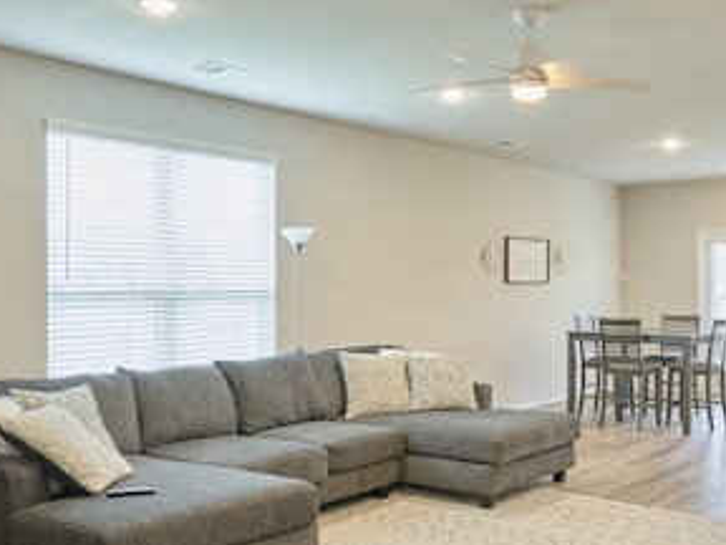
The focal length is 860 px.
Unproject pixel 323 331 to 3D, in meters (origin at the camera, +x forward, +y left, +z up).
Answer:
(6.67, 0.29, -0.46)

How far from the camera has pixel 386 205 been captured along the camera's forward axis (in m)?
7.29

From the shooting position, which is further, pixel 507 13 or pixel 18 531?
pixel 507 13

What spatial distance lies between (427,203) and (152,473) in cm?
434

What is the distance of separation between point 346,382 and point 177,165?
181cm

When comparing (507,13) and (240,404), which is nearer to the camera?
(507,13)

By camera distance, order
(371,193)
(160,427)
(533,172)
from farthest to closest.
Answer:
(533,172) → (371,193) → (160,427)

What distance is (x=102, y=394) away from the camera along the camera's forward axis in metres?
4.56

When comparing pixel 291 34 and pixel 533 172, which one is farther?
pixel 533 172

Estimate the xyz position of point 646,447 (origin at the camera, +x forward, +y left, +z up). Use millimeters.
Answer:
(6689, -2297, -1418)

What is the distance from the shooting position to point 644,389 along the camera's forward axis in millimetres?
7610

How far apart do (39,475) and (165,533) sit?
26.7 inches

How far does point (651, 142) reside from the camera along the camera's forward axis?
7.49 meters

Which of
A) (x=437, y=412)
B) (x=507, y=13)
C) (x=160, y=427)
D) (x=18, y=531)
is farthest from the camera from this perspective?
(x=437, y=412)

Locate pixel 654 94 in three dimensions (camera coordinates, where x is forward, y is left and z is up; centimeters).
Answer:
(563, -197, 120)

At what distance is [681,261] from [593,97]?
518 centimetres

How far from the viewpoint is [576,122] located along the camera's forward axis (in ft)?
21.9

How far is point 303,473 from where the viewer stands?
455 cm

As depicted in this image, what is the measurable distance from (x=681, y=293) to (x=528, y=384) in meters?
2.62

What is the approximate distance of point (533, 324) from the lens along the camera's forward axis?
9143mm

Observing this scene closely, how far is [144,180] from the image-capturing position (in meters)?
5.62

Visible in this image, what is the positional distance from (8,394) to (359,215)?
3.44 m

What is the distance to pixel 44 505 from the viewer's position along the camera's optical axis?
3445 mm
